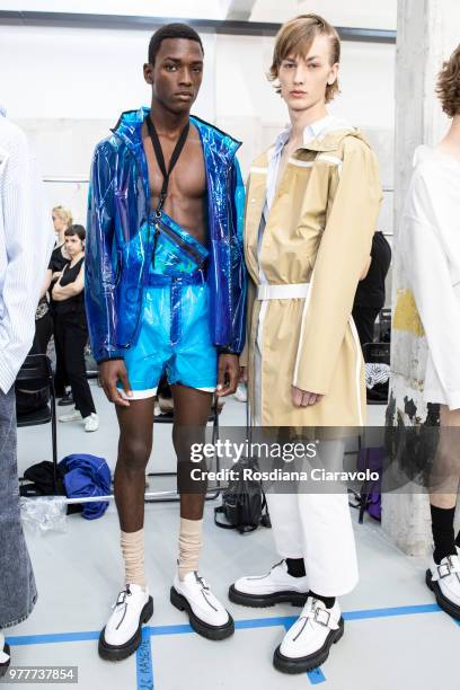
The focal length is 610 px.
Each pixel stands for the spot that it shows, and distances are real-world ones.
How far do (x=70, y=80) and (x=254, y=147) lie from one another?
90.9 inches

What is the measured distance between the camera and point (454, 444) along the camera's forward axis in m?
2.12

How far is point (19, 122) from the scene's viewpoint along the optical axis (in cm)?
709

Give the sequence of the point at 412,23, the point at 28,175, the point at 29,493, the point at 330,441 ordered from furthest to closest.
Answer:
the point at 29,493
the point at 412,23
the point at 330,441
the point at 28,175

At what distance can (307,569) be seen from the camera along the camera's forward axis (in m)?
1.87

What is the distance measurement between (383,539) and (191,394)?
49.9 inches

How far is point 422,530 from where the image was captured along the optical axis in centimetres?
251

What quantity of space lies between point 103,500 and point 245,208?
1.65m

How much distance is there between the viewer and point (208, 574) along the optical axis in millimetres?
2389

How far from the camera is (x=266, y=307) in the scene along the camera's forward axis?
1.86 meters

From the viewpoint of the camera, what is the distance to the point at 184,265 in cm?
193

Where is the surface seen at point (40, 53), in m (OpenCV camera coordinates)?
(-2.22, -3.40, 7.07)

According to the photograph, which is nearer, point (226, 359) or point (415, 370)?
point (226, 359)

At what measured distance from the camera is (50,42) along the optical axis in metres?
7.07

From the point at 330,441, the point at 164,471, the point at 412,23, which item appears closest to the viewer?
the point at 330,441

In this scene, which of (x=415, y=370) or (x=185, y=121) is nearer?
(x=185, y=121)

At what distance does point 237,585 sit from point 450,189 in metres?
1.54

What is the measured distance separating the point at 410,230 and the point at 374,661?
135cm

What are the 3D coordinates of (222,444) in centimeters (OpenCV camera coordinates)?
(-4, 54, 329)

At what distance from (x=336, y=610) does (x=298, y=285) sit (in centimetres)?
103

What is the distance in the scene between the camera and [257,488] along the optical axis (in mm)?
2811

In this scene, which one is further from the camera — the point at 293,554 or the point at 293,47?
the point at 293,554

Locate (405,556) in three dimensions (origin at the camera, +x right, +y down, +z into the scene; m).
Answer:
(0.73, 0.88, 2.52)
